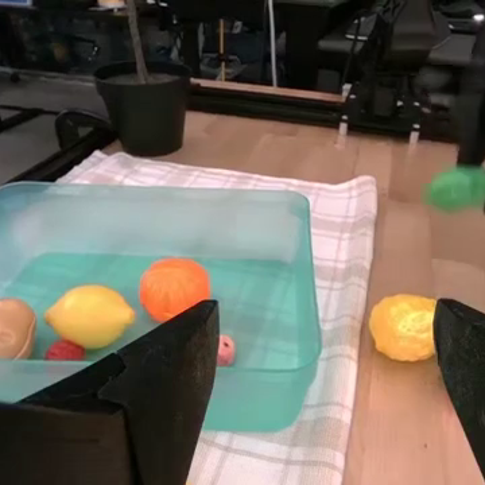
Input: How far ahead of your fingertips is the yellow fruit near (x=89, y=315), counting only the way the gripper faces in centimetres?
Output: 15.3
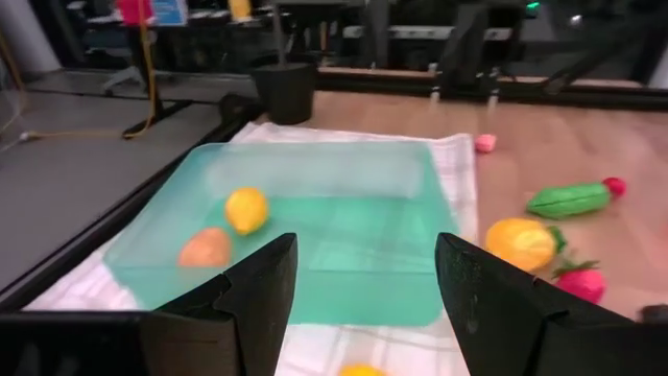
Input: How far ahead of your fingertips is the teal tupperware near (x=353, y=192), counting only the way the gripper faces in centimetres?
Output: 27.7
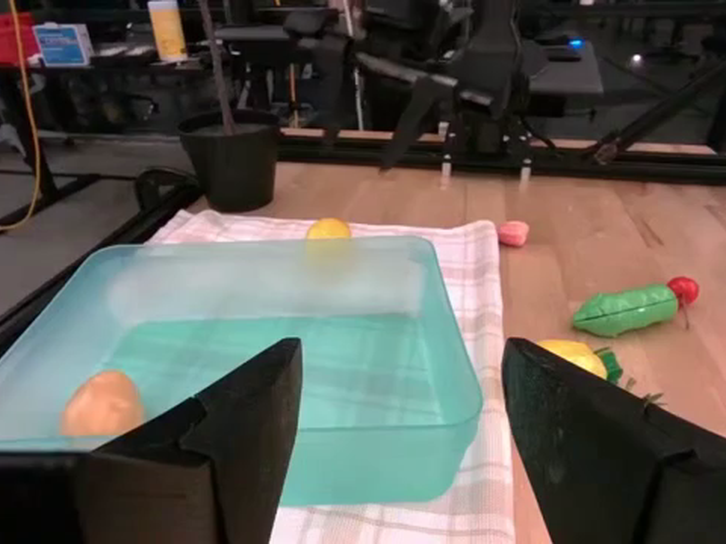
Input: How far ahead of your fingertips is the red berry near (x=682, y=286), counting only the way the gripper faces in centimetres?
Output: 27.5
